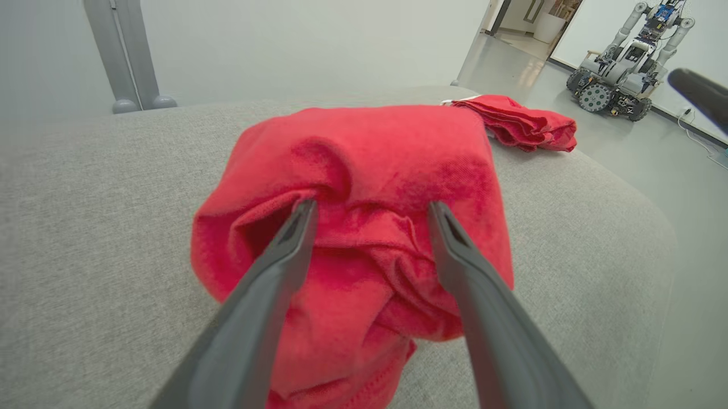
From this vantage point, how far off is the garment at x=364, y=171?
97 mm.
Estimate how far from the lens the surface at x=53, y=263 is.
148 mm.
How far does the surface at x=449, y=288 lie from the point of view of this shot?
83 mm.
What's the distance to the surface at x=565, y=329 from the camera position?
212 mm.
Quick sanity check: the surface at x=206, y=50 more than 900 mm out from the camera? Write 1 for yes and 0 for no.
0
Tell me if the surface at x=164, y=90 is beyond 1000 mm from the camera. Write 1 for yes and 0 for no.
0
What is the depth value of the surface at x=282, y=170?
101 mm.
